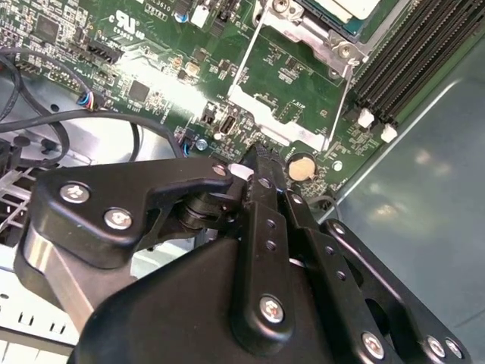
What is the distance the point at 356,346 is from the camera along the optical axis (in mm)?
63

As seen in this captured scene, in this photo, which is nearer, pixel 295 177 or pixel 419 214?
pixel 419 214

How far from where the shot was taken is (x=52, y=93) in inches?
7.96

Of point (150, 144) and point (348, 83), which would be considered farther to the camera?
point (150, 144)

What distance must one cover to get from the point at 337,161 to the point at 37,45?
207 millimetres

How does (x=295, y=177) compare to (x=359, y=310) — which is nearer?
(x=359, y=310)

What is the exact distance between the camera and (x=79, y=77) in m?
0.174

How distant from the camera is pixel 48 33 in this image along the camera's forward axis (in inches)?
6.74

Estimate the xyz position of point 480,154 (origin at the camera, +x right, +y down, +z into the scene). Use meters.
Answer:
(0.121, -0.013, 0.151)

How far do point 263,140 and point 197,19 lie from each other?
89 mm

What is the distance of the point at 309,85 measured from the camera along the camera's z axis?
191 mm

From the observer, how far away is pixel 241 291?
0.214 ft

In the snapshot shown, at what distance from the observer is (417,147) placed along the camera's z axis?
0.617 feet

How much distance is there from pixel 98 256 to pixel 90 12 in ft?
0.519

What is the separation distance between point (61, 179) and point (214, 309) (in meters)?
0.047

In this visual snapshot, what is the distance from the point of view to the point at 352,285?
0.082m

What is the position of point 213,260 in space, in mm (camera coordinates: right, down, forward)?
(-7, 20, 76)
